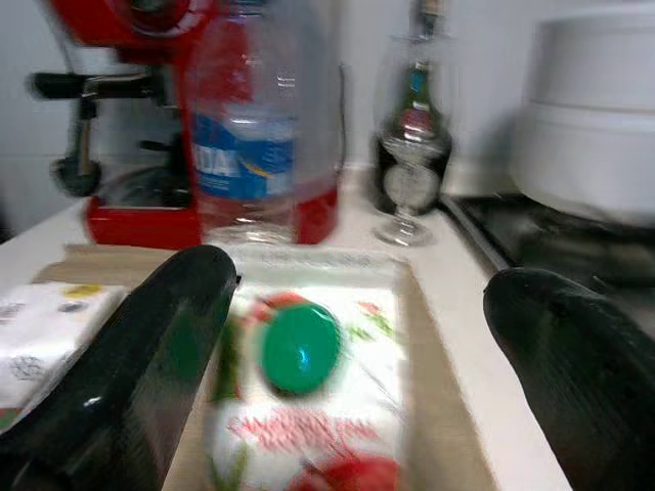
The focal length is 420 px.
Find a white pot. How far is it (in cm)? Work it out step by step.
Location: (583, 163)
Endpoints: (581, 215), (591, 110)
Apparent size = sqrt((591 - 581)^2 + (215 - 110)^2) = 105 px
Actual size ≈ 9.2 cm
Distance = focal length * actual size / apparent size = 420 * 9.2 / 105 = 36.8 cm
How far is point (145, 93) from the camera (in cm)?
42.3
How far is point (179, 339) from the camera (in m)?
0.071
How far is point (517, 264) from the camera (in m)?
0.369
